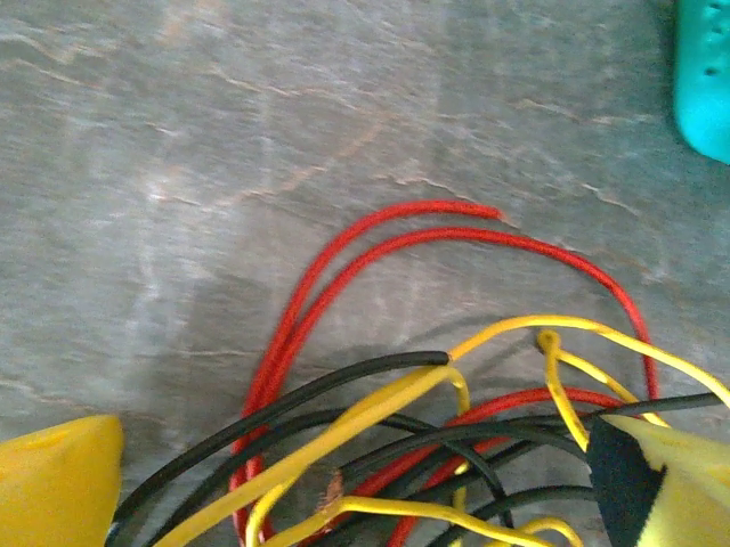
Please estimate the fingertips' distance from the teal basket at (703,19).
approximately 170 mm
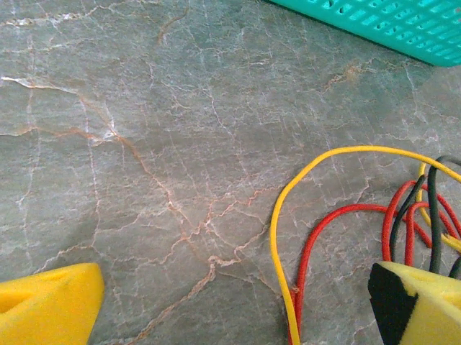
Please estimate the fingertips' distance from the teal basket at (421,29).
approximately 191 mm
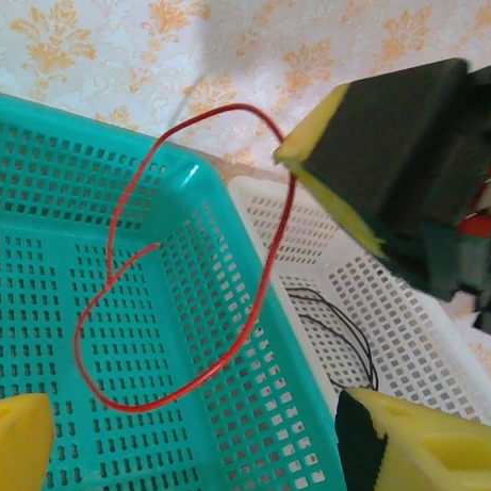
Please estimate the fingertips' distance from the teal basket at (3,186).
approximately 314 mm
